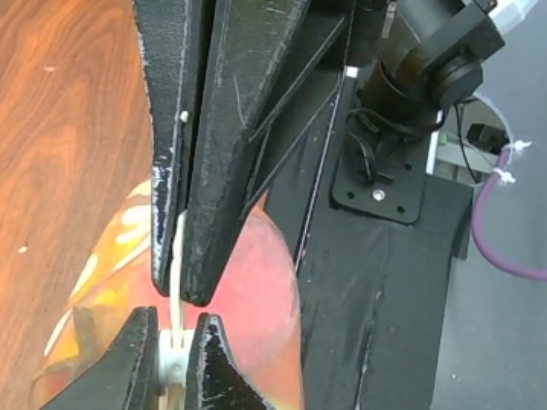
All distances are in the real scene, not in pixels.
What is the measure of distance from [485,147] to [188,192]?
0.44m

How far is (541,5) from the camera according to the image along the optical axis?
610 mm

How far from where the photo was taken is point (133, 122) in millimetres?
483

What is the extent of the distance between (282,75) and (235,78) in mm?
21

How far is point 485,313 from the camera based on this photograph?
18.01 inches

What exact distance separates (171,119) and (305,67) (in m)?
0.04

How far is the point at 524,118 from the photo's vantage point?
54.5 centimetres

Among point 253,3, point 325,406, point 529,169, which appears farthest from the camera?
point 529,169

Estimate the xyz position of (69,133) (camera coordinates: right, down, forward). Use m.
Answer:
(-0.165, -0.058, 0.468)

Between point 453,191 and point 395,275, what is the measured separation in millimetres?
93

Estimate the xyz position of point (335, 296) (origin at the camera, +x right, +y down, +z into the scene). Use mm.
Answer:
(45, 68, 444)

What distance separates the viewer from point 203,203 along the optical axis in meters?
0.13

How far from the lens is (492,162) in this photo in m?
0.52

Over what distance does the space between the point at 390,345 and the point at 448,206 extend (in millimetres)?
128

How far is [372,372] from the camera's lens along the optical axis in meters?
0.42

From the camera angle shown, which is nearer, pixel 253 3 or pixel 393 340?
pixel 253 3

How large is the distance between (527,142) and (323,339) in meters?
0.25

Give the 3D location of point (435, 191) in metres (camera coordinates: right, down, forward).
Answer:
(0.129, -0.011, 0.496)

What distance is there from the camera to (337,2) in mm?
149

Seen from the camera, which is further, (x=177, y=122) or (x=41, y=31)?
(x=41, y=31)

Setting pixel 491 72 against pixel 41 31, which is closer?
pixel 41 31

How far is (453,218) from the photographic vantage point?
0.49m

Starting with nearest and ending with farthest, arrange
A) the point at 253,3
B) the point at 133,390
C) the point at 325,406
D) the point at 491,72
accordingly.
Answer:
1. the point at 133,390
2. the point at 253,3
3. the point at 325,406
4. the point at 491,72
